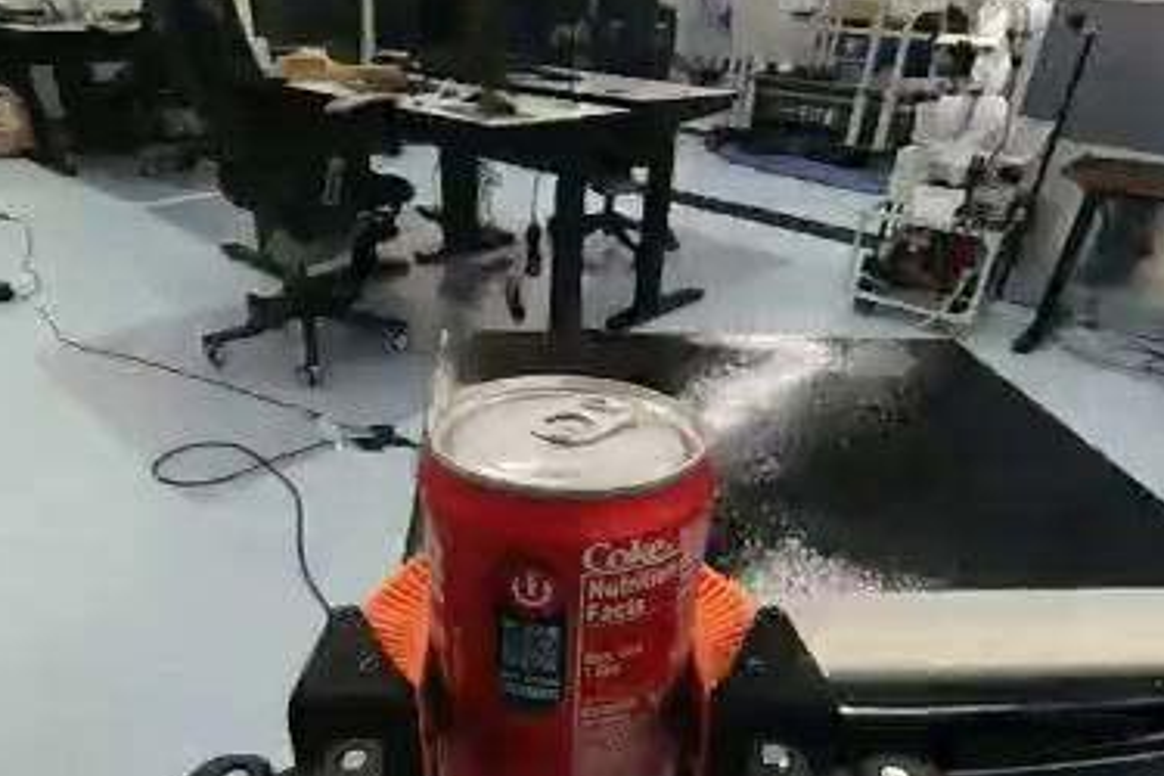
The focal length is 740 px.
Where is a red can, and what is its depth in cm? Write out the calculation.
Pixel: (578, 774)
Endpoints: (433, 633), (690, 633)
Apparent size = 690 − 433 = 257 px
Physical size ≈ 5.3 cm
Depth = focal length × physical size / apparent size = 740 × 5.3 / 257 = 15.3 cm
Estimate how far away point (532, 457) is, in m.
0.140
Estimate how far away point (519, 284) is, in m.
3.078
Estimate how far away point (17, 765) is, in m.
1.112
